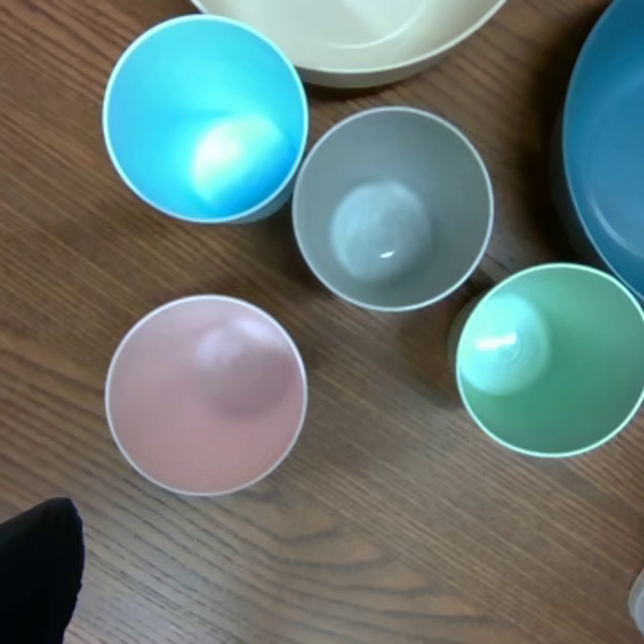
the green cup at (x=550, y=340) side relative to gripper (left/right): right
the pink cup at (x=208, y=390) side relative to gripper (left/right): left
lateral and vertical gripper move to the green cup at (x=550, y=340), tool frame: right 0.094 m and down 0.070 m
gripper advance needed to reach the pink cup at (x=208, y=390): 0.179 m
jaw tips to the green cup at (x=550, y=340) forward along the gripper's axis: 0.200 m
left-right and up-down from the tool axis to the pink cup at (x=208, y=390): left 0.083 m and down 0.087 m
